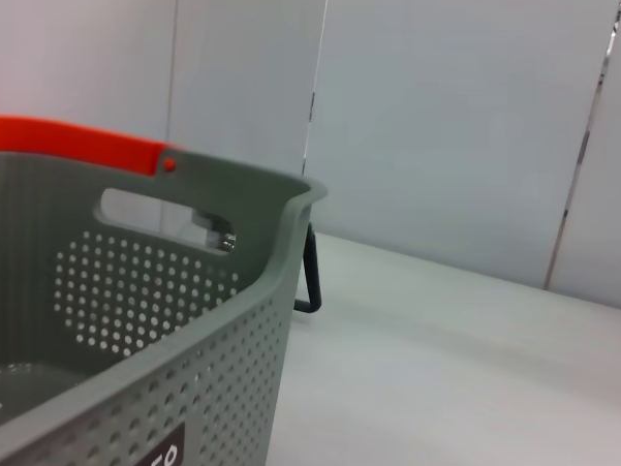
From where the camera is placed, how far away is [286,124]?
2.937 ft

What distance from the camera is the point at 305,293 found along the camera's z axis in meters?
0.72

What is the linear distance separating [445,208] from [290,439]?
0.55 meters

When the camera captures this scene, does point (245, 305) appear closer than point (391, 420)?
Yes

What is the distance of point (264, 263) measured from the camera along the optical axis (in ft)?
1.31

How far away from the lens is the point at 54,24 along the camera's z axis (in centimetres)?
48.3

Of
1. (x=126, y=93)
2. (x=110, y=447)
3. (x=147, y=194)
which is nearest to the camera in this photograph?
(x=110, y=447)

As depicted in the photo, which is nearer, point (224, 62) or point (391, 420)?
point (391, 420)

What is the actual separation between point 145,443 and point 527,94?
30.18 inches

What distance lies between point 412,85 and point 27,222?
0.61 metres

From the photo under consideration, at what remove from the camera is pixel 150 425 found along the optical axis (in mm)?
232

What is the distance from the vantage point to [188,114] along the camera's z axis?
26.11 inches

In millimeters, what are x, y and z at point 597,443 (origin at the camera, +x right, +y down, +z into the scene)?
(230, 169, 510)

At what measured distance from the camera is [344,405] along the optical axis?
20.03 inches

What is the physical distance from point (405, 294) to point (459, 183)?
0.22m

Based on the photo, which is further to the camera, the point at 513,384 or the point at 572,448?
the point at 513,384

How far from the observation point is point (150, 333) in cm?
45.0

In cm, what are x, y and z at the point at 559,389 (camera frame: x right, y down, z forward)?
(23.2, 14.6, 59.4)

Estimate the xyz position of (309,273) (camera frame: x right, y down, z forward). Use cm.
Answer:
(-0.1, 4.0, 61.6)

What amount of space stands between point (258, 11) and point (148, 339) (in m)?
0.45

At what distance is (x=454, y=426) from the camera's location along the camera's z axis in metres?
0.51

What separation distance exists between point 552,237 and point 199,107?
0.52 metres

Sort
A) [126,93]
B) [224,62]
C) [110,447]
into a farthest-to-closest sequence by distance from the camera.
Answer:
[224,62] > [126,93] > [110,447]
